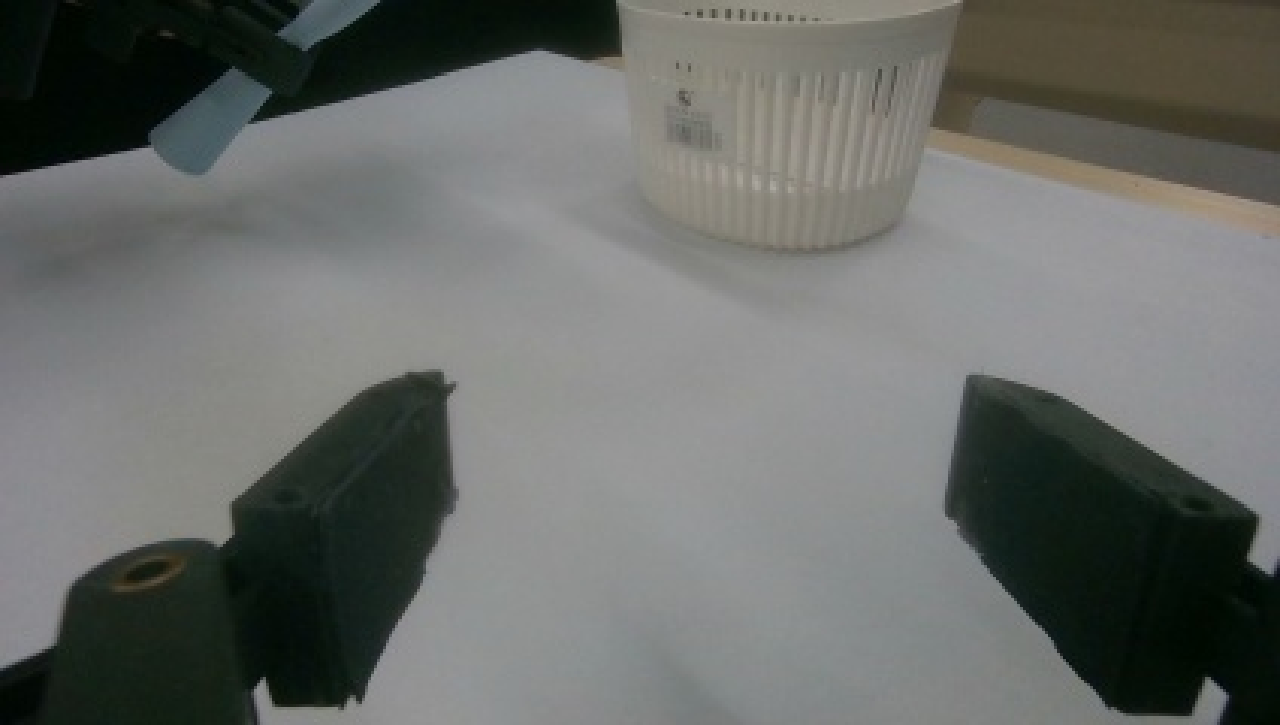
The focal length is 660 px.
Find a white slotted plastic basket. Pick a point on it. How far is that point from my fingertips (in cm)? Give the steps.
Where the fingertips would meet: at (690, 412), depth ~ 11.2 cm
White slotted plastic basket: at (780, 86), depth ~ 26.3 cm
Ahead = object depth - fingertip depth = 26.3 - 11.2 = 15.1 cm
Right of the fingertips ~ 4.9 cm
Down from the fingertips ~ -12.0 cm
Straight-line distance = sqrt(ahead**2 + right**2 + down**2) = sqrt(15.1**2 + 4.9**2 + (-12.0)**2) = 19.9 cm
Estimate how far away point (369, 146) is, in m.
0.440
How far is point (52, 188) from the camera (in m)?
0.399
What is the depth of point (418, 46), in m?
0.586
